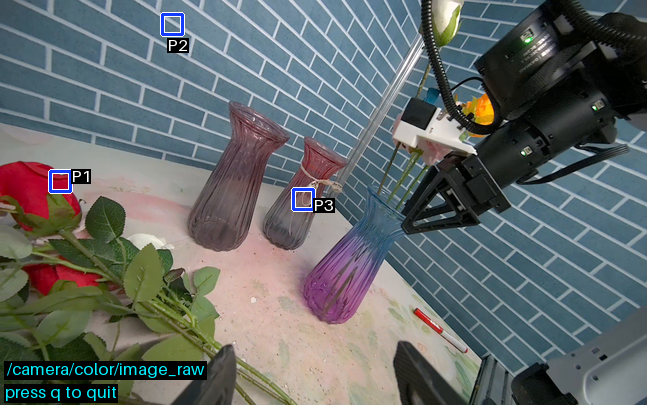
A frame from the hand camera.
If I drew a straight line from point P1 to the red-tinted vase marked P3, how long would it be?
33.0 cm
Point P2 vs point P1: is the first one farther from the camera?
yes
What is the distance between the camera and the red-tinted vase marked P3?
46.1 cm
